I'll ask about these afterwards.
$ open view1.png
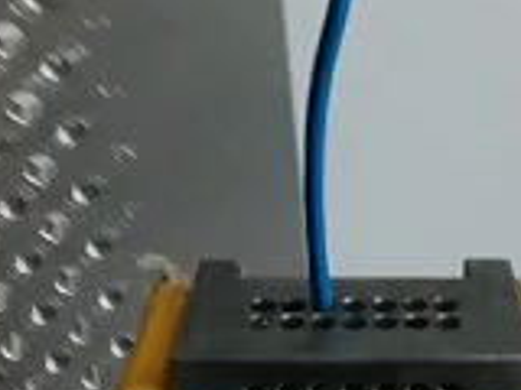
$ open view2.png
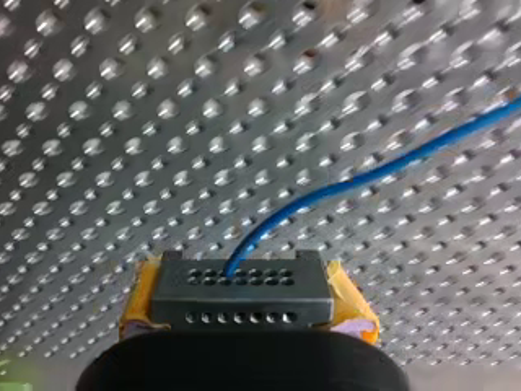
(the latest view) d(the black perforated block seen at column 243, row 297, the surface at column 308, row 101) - 4.8 in
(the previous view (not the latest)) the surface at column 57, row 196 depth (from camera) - 11.1 in
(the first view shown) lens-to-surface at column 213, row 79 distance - 10.7 in
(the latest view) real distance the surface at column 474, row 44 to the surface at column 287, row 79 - 2.8 in
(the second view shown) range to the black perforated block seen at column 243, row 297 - 4.3 in
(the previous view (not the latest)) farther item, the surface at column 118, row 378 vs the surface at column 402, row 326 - The surface at column 118, row 378
